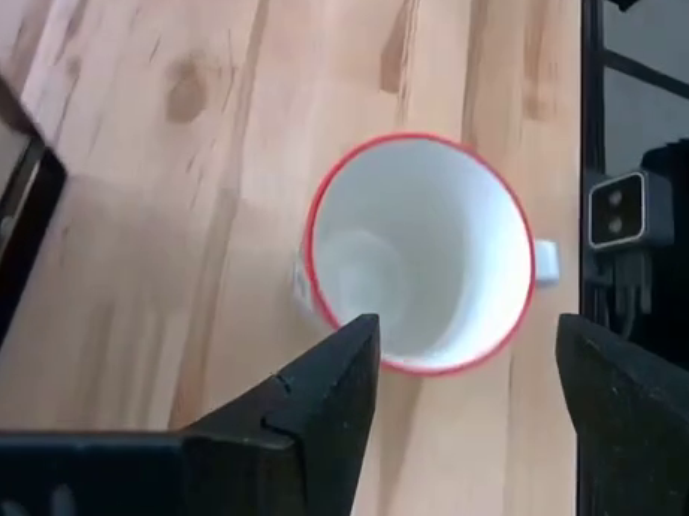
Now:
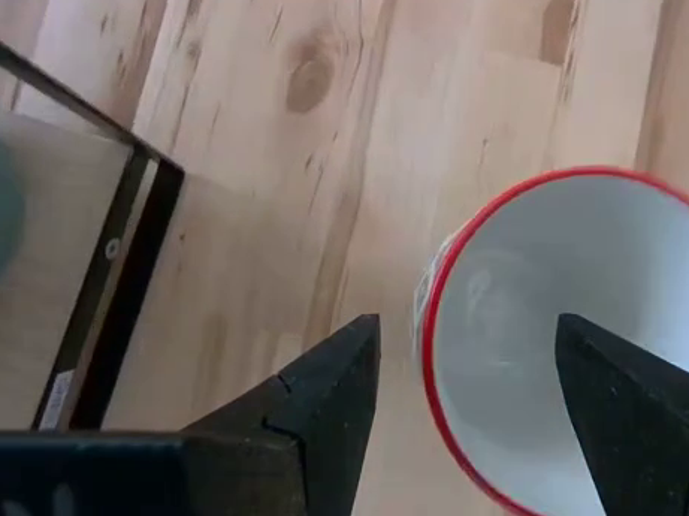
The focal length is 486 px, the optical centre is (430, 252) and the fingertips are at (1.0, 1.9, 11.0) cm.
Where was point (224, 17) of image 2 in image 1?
[105, 41]
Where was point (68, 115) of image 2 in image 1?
out of view
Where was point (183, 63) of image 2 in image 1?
[62, 78]
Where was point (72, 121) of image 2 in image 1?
out of view
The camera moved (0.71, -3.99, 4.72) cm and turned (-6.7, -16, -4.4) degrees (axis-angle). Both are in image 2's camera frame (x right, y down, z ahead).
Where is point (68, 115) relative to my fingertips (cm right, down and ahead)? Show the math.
Match in image 1: out of view, so can't triangulate
Estimated depth ~ 15.7 cm
Right of the camera ~ -11.9 cm
Down from the camera ~ -4.5 cm
Offset = (right, down, depth) - fingertips = (-11.9, -4.5, 15.7) - (1.0, 1.9, 11.0) = (-12.9, -6.4, 4.7) cm
Between the fingers? no
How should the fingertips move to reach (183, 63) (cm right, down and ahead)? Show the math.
Match in image 1: (62, 78)
Lens distortion: small
With the camera's turn undone = (62, 78) rotated by (6.7, 16, 4.4) degrees = (245, 22)
Shift in x = 245 - 183 = 62 px
Pixels from centre = 245 - 430 = -185 px
Depth = (focal length * move right - pixels from centre * move ahead) / shift = (486 * 0.71 - (-185) * 4.72) / 62 = (345.06 - (-873.2)) / 62 = 1218.26 / 62 = 19.6 cm
Right of the camera ~ -10.1 cm
Down from the camera ~ -7.7 cm
Offset = (right, down, depth) - fingertips = (-10.1, -7.7, 19.6) - (1.0, 1.9, 11.0) = (-11.1, -9.6, 8.6) cm
Between the fingers? no
